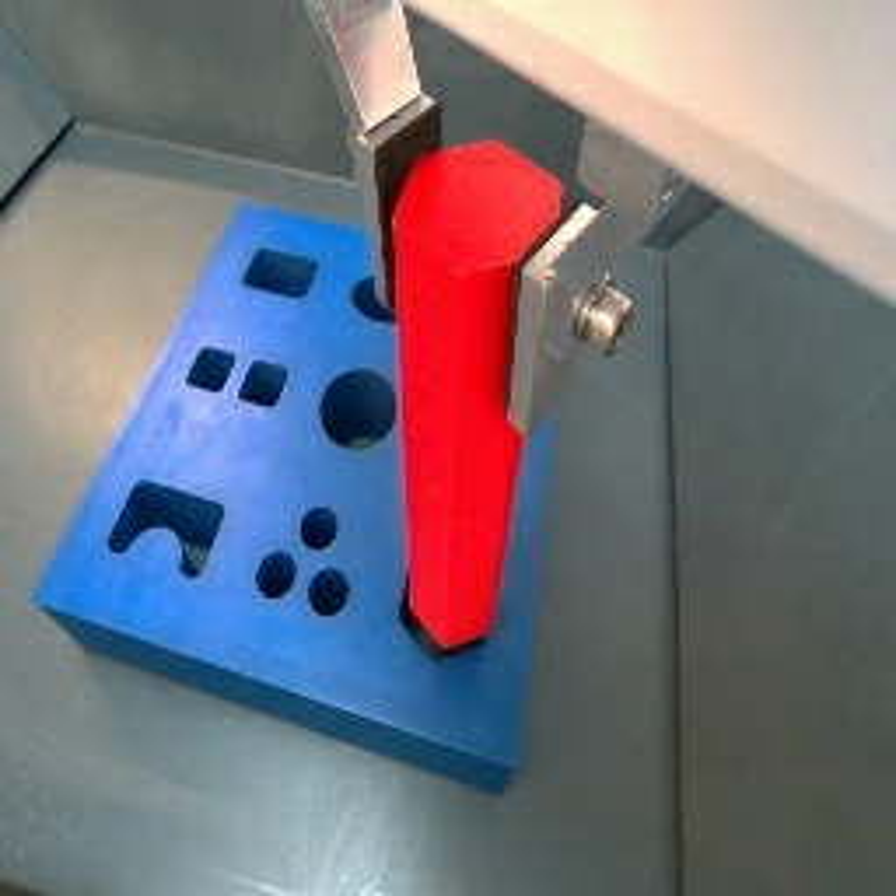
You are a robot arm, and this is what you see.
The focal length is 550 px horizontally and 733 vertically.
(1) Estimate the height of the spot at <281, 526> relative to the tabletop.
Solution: Around 50 millimetres.
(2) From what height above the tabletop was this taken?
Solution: Around 289 millimetres.
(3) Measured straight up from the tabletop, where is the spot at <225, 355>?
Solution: Around 47 millimetres.
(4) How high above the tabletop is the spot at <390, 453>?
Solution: Around 50 millimetres.
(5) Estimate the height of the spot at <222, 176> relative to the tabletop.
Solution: Around 0 millimetres.
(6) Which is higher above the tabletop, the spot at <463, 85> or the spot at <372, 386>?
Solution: The spot at <463, 85>.
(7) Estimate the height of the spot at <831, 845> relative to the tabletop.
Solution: Around 54 millimetres.
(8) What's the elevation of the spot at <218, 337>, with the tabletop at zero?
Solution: Around 50 millimetres.
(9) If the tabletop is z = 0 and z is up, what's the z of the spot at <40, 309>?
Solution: Around 0 millimetres.
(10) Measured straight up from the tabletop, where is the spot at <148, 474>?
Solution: Around 50 millimetres.
